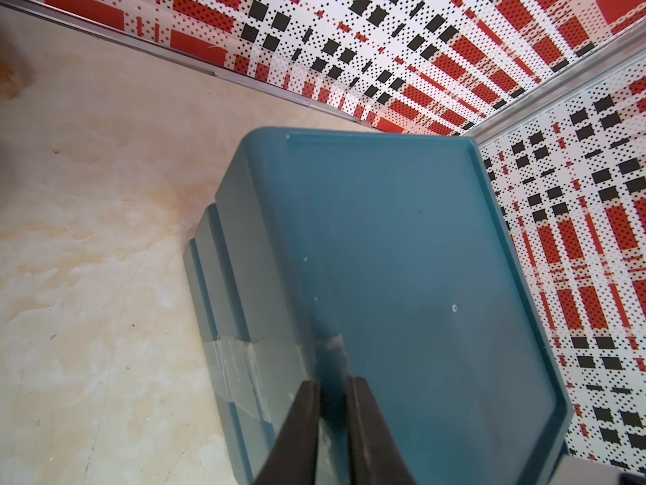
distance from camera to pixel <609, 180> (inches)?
around 17.5 in
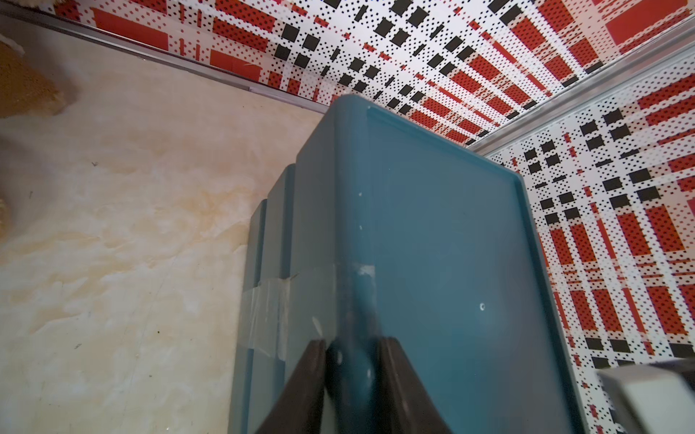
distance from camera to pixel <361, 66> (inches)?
around 15.6 in
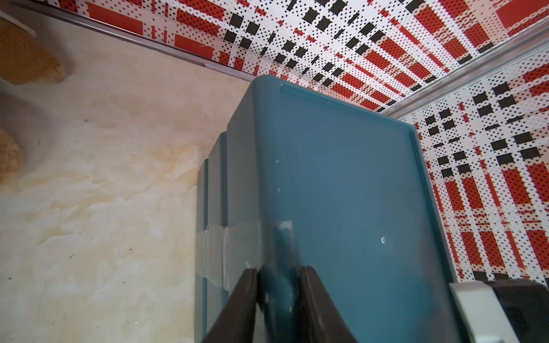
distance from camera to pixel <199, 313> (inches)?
around 8.8 in
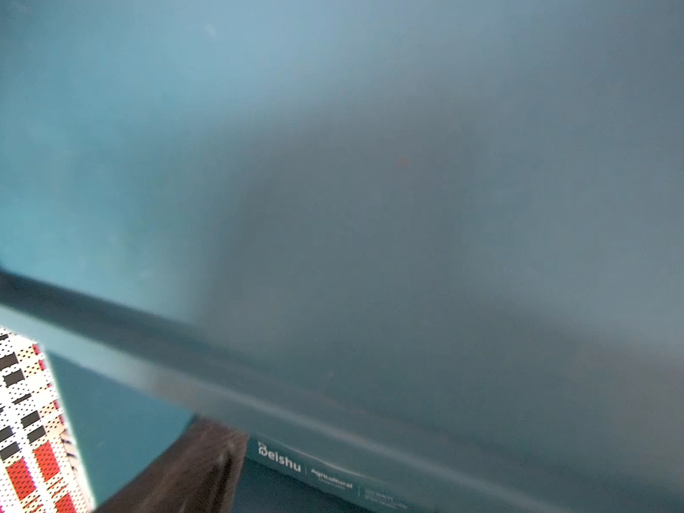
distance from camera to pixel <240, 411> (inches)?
around 2.3 in
